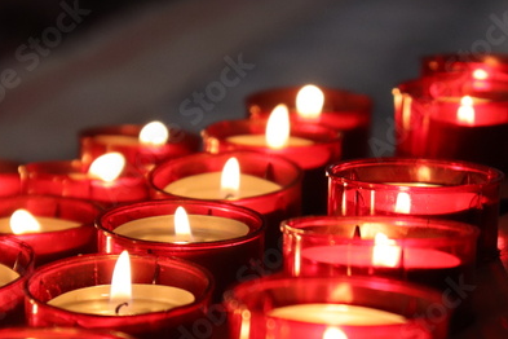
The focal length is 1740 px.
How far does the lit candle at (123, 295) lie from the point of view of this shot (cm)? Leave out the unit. 46.1
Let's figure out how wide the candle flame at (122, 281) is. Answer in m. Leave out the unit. 0.005
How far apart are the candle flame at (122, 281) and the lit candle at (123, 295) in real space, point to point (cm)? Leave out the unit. 0.4
